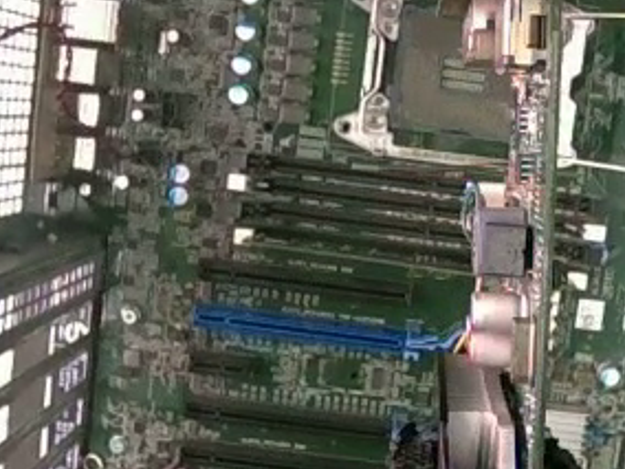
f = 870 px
Guess how far pixel [34, 390] is from the lens. Reply in plain English.
Answer: Around 340 mm.
What is the distance between the camera and pixel [430, 164]? Reply in plain English.
Answer: Its depth is about 362 mm.
Could you estimate how far pixel [265, 296] is from the camera? Reply in plain English.
Answer: I'd say 379 mm.
How far is pixel [152, 58] from me, looking through this camera? Reply in plain English.
Answer: About 373 mm from the camera.
what is distance of pixel [280, 67] to the camera
Reply in plain English.
Answer: Estimated at 366 mm.
Estimate the distance between the camera and pixel [218, 93]. Reply in plain English.
Answer: That's 372 mm.
How much distance separates the camera from pixel [69, 377]? Reply in plain English.
Answer: It's 372 mm away.
Any idea how far pixel [430, 164] is from pixel [34, 390]? Reply in plain English.
Answer: Straight line: 176 mm.
